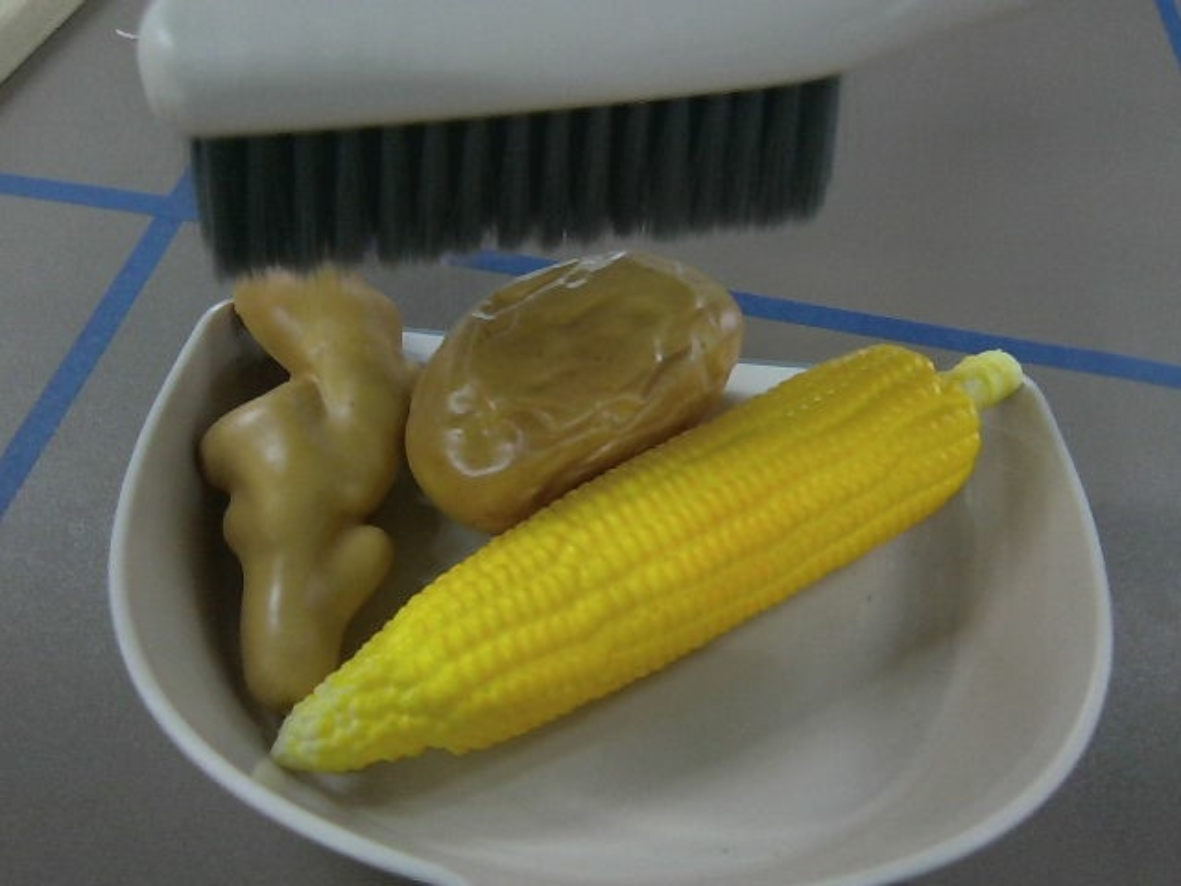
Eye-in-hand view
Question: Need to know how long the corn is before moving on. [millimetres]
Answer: 207 mm.

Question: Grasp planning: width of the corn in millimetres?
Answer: 43 mm.

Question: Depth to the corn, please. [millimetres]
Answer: 186 mm.

